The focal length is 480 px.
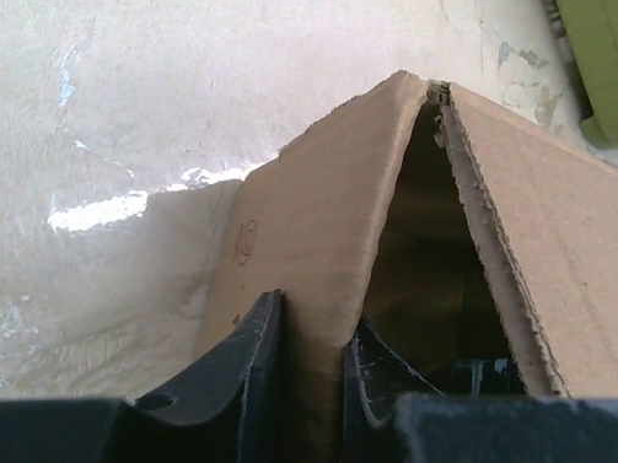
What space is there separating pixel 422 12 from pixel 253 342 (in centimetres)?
33.5

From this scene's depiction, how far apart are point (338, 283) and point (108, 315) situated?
0.569 feet

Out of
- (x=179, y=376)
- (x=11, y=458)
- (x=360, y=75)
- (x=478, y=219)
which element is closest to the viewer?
(x=11, y=458)

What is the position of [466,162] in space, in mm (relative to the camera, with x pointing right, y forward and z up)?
(43, 129, 19)

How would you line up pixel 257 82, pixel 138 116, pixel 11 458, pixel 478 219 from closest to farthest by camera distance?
pixel 11 458 → pixel 478 219 → pixel 138 116 → pixel 257 82

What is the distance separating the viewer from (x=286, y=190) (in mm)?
186

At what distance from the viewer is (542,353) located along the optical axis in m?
0.10

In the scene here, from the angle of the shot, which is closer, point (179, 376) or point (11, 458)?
point (11, 458)

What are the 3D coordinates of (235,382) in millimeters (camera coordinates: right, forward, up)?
(-12, 83, -26)

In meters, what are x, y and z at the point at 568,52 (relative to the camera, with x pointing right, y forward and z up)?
(0.254, 0.449, 0.176)

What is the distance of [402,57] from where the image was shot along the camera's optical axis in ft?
1.14

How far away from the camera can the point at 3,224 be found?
23.1cm

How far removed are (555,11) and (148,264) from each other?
17.02 inches

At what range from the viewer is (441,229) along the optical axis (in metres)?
0.29

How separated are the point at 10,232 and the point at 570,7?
0.45m

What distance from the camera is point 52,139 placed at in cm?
24.1

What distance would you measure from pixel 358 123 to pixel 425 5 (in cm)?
26.9

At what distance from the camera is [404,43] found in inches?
13.80

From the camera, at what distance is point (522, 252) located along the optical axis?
118 mm

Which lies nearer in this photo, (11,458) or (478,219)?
(11,458)

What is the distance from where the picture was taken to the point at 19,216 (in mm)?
234

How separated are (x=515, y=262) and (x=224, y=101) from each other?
0.21m
